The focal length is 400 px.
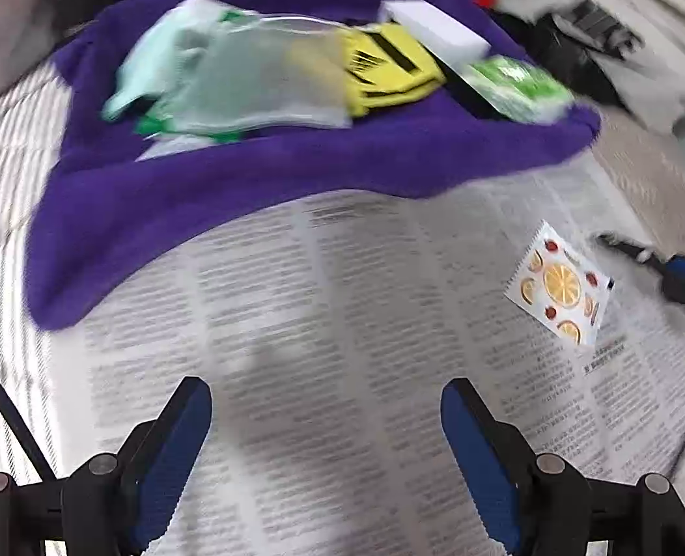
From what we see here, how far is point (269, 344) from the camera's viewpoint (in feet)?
0.546

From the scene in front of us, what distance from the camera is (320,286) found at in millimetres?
183

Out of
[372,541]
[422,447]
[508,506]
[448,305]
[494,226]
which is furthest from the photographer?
[494,226]

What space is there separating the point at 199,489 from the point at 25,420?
89 millimetres

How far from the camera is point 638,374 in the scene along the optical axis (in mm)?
187

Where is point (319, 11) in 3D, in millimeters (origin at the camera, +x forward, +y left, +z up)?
(290, 18, 230)

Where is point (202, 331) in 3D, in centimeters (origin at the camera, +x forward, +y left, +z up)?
(16.4, 6.0, -2.3)

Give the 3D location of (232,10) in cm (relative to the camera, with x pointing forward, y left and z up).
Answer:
(22.6, 7.5, 18.7)

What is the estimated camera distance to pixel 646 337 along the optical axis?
0.657 ft

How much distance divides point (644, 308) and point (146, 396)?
0.290 metres

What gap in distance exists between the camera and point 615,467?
0.518 feet

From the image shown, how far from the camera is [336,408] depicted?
15.8cm

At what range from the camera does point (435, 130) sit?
7.65 inches

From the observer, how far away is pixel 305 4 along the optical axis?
0.283 metres

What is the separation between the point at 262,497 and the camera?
5.36 inches

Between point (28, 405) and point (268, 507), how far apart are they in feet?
0.386

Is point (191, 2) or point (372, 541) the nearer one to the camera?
point (372, 541)

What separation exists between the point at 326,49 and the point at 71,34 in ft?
0.784

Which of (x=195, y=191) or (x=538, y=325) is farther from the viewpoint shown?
(x=538, y=325)

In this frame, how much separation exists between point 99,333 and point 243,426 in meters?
0.078

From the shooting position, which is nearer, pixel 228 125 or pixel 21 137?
pixel 228 125

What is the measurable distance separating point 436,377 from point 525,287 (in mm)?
76

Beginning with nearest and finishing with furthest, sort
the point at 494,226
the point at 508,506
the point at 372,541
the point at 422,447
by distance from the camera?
the point at 508,506
the point at 372,541
the point at 422,447
the point at 494,226
